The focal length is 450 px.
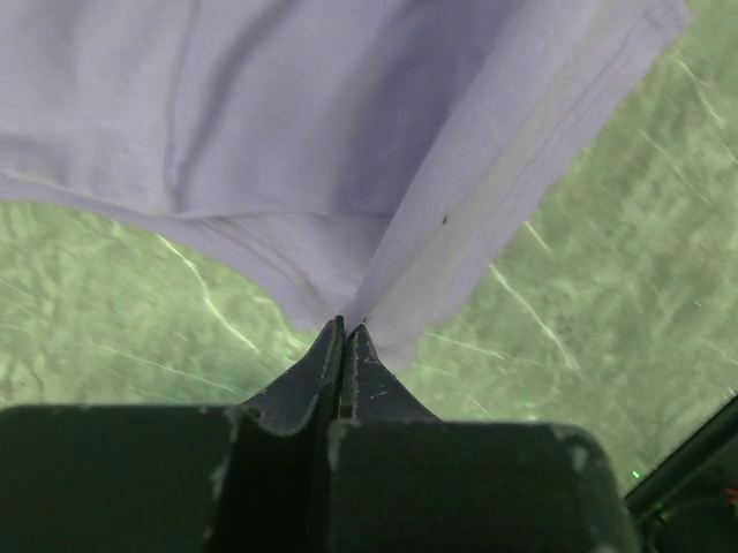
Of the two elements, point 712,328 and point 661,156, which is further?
point 712,328

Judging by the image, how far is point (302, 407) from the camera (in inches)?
3.16

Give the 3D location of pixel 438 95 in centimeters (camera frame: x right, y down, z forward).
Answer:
(3.4, -8.9, 21.6)

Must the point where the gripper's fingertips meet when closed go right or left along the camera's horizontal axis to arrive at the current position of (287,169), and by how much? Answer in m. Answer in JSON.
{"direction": "left", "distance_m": 0.034}

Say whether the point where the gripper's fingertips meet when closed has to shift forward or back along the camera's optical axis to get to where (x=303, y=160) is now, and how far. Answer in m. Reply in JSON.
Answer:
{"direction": "forward", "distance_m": 0.076}

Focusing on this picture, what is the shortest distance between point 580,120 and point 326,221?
0.14 metres

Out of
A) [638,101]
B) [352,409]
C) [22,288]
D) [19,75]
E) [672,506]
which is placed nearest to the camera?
[352,409]

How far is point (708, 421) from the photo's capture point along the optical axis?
1.053 ft

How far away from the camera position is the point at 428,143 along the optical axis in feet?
0.74

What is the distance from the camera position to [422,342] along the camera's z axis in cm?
27.7

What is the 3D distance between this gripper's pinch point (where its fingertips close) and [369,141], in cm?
11.4

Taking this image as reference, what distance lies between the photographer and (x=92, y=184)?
0.697ft

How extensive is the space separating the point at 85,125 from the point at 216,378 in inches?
6.13

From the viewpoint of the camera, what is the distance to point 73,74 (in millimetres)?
197

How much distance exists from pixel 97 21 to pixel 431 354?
0.24 meters

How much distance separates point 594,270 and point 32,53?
0.989ft

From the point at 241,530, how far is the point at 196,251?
0.722 ft

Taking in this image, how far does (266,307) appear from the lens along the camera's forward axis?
26.0 centimetres

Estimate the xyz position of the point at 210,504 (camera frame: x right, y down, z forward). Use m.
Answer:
(-0.012, 0.017, 0.033)

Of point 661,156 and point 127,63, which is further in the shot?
point 661,156

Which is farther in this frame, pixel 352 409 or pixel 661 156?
pixel 661 156

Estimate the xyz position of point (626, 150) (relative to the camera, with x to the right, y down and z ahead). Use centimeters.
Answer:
(13.5, -6.7, 23.3)

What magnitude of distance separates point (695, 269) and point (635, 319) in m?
0.04

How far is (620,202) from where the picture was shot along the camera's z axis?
245 millimetres

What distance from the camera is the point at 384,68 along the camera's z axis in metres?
0.21

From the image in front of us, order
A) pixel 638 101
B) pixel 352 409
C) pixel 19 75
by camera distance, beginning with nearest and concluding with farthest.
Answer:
pixel 352 409 < pixel 19 75 < pixel 638 101

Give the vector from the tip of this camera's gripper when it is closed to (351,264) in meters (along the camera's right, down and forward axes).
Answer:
(-0.003, -0.026, 0.101)
